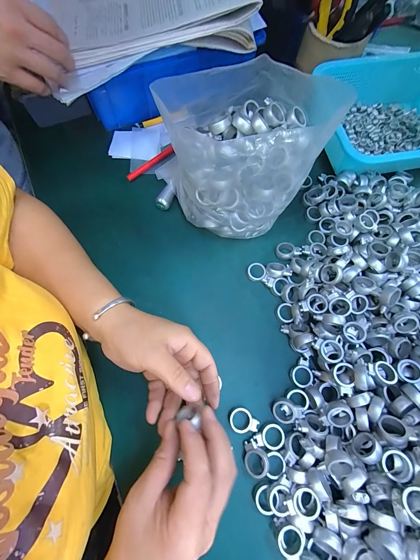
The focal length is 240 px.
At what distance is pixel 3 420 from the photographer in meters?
0.160

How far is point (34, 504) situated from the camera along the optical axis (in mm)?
157

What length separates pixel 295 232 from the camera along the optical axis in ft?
1.205

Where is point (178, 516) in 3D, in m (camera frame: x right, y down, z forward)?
(-0.022, 0.161, 0.164)

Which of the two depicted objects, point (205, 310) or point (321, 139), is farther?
point (205, 310)

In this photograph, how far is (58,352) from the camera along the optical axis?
20.2cm

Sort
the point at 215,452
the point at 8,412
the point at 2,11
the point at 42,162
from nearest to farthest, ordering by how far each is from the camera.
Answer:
1. the point at 8,412
2. the point at 215,452
3. the point at 2,11
4. the point at 42,162

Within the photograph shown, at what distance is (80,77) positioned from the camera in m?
0.323

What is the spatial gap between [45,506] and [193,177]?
12.02 inches

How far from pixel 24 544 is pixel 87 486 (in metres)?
0.048

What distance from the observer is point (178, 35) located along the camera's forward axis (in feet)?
1.053

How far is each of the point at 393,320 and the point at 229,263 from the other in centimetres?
21.2

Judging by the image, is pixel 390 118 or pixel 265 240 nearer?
pixel 265 240

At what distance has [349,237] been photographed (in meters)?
0.345

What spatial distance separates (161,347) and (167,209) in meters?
0.230

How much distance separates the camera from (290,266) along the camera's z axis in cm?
33.6

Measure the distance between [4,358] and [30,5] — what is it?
346 mm

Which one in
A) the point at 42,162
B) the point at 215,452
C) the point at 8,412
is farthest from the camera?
the point at 42,162

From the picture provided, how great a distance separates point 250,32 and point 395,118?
28.8 cm

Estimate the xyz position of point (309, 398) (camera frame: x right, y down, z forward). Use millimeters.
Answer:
(118, 139, 285)

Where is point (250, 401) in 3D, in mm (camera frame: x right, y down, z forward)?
(48, 146, 291)

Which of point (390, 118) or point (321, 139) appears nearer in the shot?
point (321, 139)

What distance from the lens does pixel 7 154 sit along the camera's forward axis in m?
0.366
